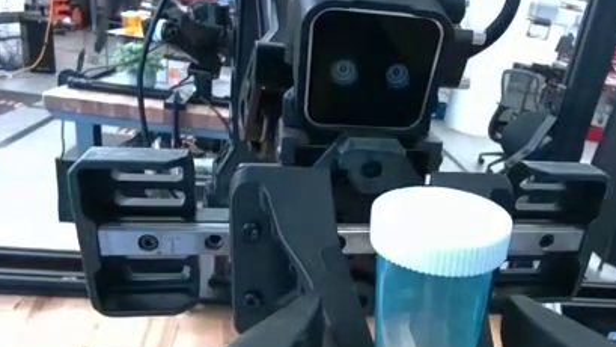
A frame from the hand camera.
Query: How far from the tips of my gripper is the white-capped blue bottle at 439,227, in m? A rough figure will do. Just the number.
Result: 0.03
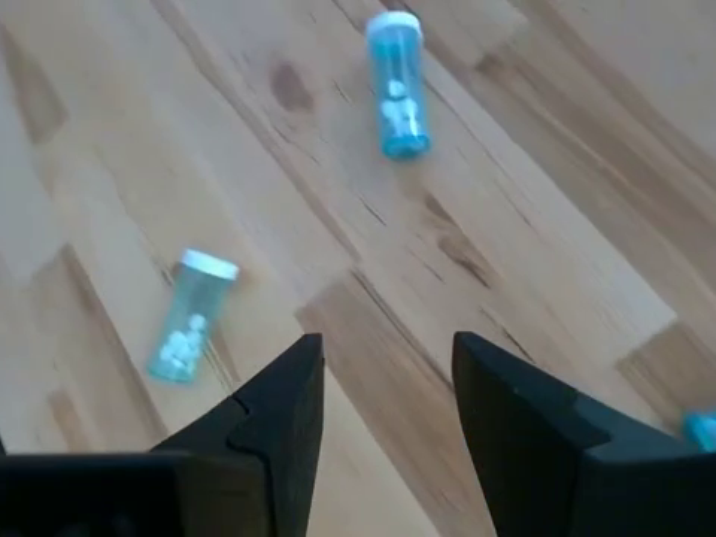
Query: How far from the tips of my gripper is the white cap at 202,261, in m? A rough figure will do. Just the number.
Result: 0.14
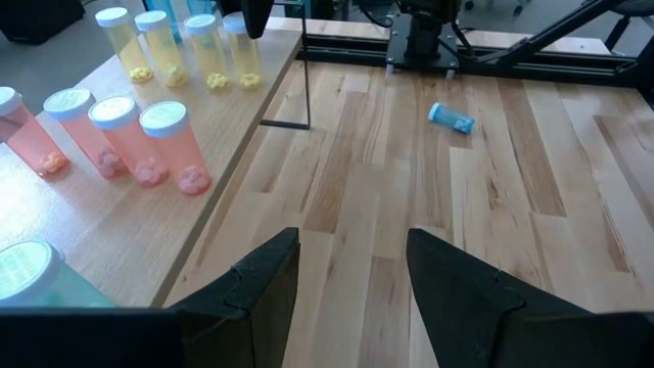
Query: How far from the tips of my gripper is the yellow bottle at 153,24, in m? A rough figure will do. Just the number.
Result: 0.28
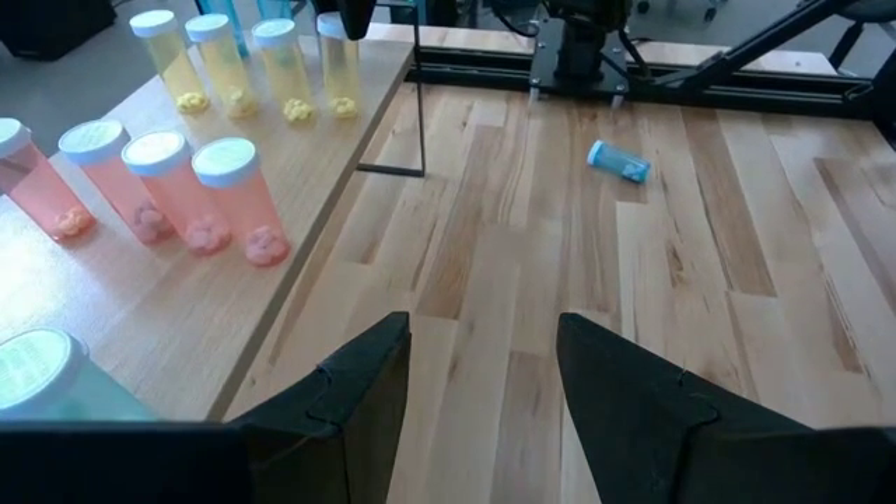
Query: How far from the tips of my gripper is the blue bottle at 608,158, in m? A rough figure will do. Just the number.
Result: 0.43
